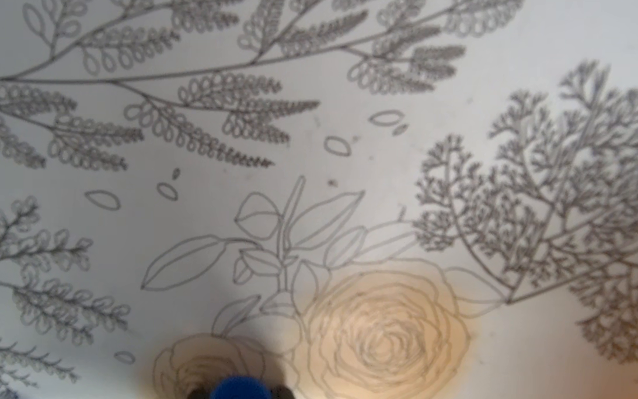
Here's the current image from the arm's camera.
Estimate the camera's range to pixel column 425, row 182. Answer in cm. Looks like 8.5 cm.
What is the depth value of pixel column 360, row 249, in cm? About 8.8 cm from the camera.
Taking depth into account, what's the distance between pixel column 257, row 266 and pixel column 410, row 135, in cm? They're about 3.9 cm apart.
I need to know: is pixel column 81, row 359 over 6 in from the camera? no
